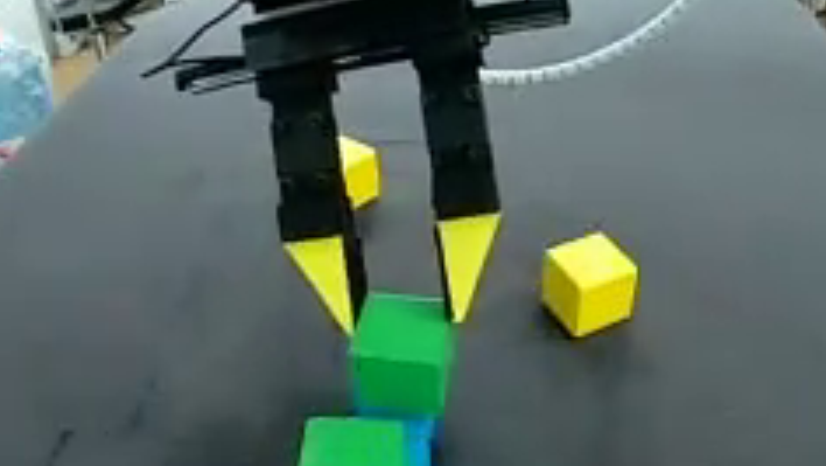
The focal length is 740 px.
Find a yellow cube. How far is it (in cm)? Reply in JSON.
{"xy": [589, 282], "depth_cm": 30.8}
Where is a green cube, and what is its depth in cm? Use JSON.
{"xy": [348, 457], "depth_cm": 21.7}
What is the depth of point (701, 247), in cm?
36.8
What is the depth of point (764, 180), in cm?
40.9
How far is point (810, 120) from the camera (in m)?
0.462
